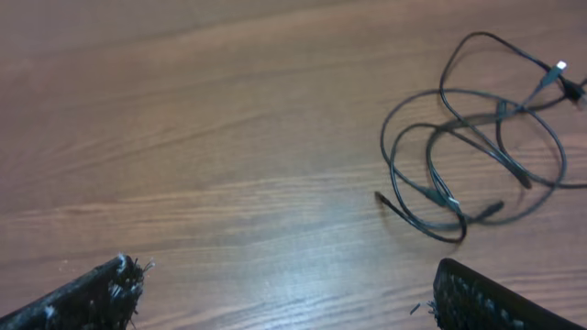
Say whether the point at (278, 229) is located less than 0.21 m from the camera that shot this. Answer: no
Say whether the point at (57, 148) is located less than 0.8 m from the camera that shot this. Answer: yes
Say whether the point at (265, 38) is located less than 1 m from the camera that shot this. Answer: yes
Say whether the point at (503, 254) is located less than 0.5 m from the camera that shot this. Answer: yes
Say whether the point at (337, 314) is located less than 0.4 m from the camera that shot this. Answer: yes
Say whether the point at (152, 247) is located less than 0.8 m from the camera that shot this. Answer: yes
